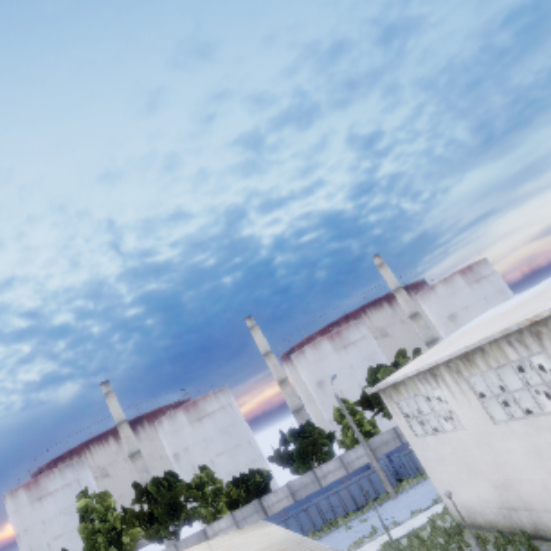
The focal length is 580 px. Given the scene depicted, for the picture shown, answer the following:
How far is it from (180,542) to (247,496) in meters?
8.79

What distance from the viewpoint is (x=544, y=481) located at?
2485 centimetres

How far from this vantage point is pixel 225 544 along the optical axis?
25.8 m

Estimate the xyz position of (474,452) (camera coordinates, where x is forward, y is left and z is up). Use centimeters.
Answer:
(2866, -845, -792)

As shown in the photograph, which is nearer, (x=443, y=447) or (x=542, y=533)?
(x=542, y=533)

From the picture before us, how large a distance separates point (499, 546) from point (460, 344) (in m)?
8.96

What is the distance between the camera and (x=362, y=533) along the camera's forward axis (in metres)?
42.2

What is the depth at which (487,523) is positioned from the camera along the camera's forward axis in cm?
3069

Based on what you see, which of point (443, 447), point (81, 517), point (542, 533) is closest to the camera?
point (542, 533)

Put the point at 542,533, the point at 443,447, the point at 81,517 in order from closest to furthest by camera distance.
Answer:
the point at 542,533 < the point at 443,447 < the point at 81,517

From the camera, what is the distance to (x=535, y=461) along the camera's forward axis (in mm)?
24766

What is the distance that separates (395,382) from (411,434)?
335cm

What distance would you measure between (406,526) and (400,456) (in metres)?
13.5

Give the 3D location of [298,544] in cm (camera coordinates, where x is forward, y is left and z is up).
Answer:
(2014, -45, -892)

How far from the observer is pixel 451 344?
30.0m

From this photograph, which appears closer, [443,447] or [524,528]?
[524,528]

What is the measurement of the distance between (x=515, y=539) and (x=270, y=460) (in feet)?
119

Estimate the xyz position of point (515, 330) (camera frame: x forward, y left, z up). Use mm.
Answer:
(22120, -7931, -1838)

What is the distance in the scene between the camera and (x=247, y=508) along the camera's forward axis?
5504cm

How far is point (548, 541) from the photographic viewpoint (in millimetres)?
26591

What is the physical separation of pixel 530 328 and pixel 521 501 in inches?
378

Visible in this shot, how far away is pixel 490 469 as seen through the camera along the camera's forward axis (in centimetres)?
2805
